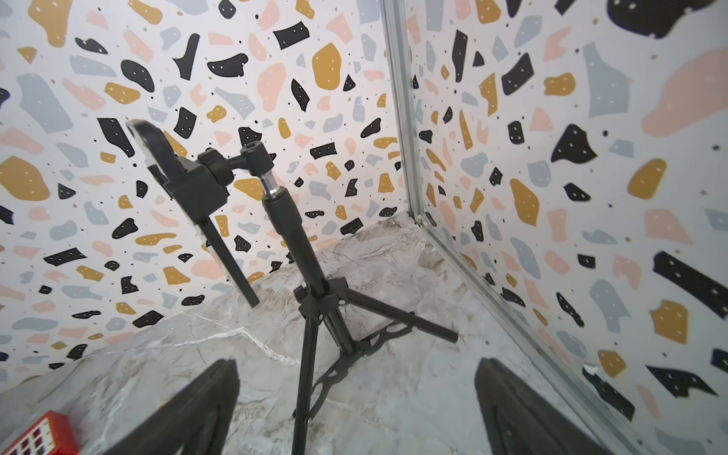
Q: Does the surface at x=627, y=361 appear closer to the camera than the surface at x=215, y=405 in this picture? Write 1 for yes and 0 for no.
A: 0
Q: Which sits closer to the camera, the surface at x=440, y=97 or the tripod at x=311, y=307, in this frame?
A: The tripod at x=311, y=307 is closer to the camera.
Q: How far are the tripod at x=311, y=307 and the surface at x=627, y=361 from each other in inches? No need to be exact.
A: roughly 14 inches
